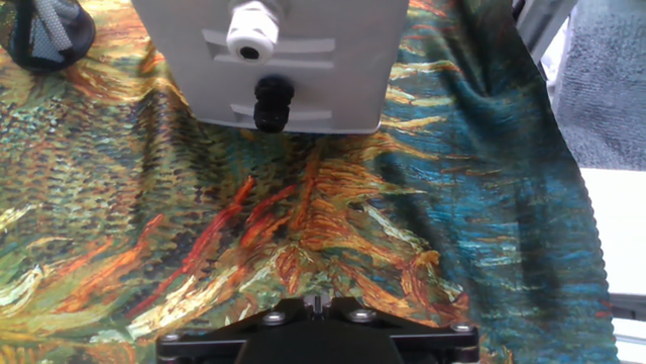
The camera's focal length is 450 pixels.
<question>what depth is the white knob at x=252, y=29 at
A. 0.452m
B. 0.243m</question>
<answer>B</answer>
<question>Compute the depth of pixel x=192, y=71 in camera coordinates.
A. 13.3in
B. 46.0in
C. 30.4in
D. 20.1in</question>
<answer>A</answer>
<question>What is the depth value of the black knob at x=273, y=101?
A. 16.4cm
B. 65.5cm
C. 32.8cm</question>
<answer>C</answer>
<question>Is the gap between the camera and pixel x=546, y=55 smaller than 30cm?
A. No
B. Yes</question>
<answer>A</answer>
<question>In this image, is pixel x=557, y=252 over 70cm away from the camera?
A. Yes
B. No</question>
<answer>B</answer>
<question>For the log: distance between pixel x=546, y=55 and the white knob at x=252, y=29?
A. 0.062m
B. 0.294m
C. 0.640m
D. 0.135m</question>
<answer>B</answer>
